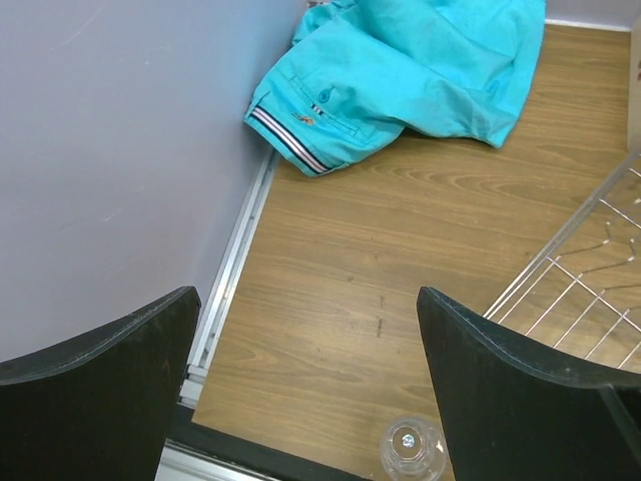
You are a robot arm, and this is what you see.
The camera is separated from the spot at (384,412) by 45.8cm.
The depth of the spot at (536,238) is 50.7cm.
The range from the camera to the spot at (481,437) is 9.1cm.
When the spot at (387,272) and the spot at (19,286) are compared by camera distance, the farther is the spot at (387,272).
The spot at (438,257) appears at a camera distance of 51.3cm.
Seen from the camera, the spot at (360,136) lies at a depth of 53.2cm.
